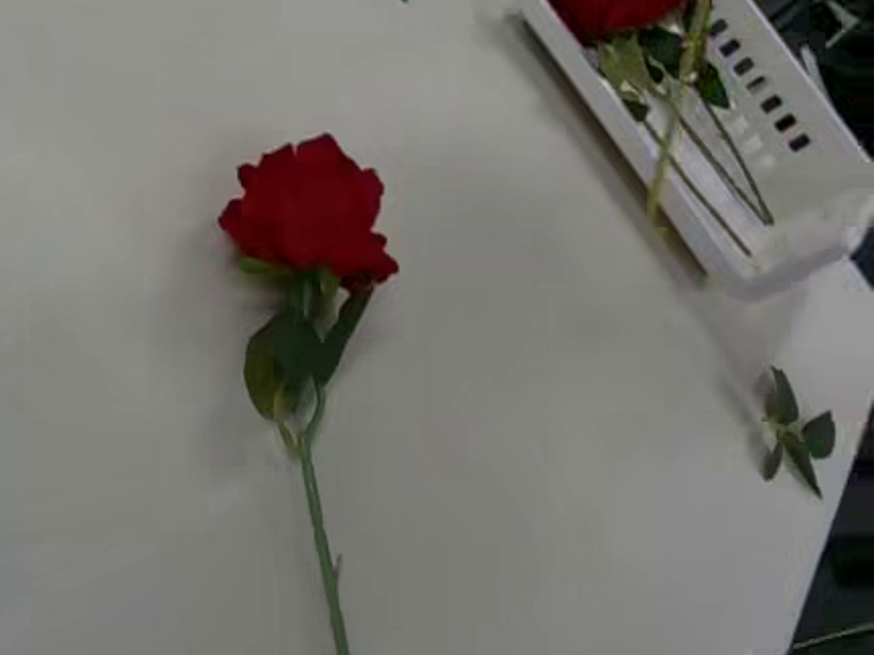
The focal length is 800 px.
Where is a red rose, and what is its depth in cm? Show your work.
Position in the image: (315, 203)
Endpoints: (302, 268), (332, 138)
Span in the image = √((332 − 302)² + (268 − 138)²) = 133 px
Real span ≈ 6.4 cm
Depth = focal length × real span / span in the image = 800 × 6.4 / 133 = 38.5 cm
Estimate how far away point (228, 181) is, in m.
0.435
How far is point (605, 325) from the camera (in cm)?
58.6
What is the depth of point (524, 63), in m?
0.707
